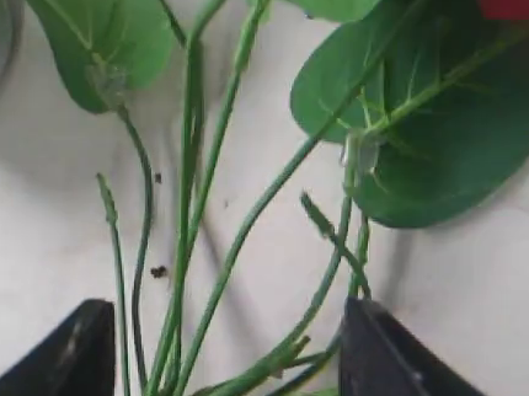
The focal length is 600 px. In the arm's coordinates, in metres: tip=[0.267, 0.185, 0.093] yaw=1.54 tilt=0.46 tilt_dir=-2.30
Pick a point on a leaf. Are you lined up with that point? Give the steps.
Leaf: pixel (444, 121)
Where the gripper would land: (328, 253)
Offset right in the picture ≈ 0.038 m
Offset up in the picture ≈ 0.047 m
Picture right, in the arm's axes = (cos(yaw), sin(yaw)) = (cos(1.54), sin(1.54)) = (0.031, 1.000)
Picture up, in the arm's axes = (-sin(yaw), cos(yaw)) = (-1.000, 0.031)
Move = offset right × picture right + offset up × picture up = 0.038 × (0.031, 1.000) + 0.047 × (-1.000, 0.031) = (-0.046, 0.039) m
Target = tip + move = (0.267, 0.185) + (-0.046, 0.039) = (0.221, 0.224) m
Length of the move = √((-0.046)² + 0.039²) = 0.060 m
Lined up (within 0.02 m)? 0.060 ≥ 0.02, so no
